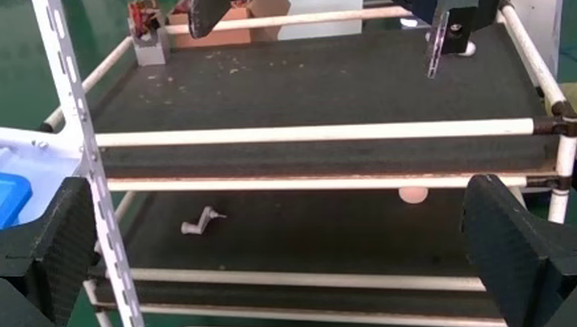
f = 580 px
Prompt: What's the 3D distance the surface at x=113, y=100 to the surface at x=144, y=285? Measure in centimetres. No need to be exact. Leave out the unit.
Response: 48

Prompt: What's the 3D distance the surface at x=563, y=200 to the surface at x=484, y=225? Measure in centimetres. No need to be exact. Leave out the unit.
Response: 102

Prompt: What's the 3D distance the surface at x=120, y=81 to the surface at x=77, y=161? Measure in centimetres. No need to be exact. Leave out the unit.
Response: 102

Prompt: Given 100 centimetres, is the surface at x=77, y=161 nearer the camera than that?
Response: Yes

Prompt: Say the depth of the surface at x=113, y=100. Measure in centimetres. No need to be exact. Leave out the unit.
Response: 146

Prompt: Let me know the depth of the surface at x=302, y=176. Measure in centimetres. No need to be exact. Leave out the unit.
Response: 114

